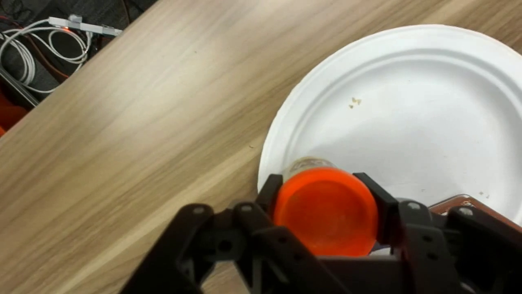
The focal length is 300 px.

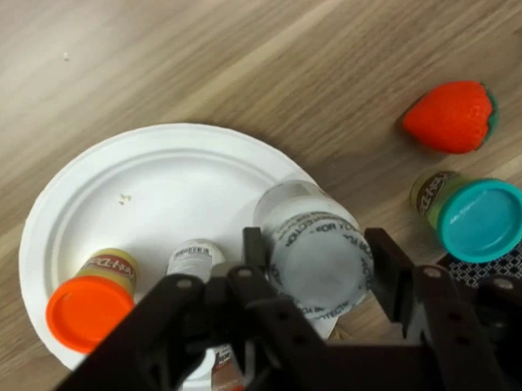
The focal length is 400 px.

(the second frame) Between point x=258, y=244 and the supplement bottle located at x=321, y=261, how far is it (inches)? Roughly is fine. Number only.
1
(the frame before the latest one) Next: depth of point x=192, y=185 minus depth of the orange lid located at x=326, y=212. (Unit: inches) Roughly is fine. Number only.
4
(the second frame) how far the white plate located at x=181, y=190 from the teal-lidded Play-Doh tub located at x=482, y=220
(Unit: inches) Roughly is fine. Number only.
7
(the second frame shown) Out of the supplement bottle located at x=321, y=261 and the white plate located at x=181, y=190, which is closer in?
supplement bottle
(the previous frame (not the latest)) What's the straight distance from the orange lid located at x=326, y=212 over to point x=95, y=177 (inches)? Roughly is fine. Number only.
7
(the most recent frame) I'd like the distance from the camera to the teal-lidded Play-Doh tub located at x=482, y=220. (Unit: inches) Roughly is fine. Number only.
9
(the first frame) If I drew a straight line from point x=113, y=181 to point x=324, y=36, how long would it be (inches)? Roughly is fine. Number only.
8
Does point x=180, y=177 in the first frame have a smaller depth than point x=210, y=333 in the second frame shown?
no
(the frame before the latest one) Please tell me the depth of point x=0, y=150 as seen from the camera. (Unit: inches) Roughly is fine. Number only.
9
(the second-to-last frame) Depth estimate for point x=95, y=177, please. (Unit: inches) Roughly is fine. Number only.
9
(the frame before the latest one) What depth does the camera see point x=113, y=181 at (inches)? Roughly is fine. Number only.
9
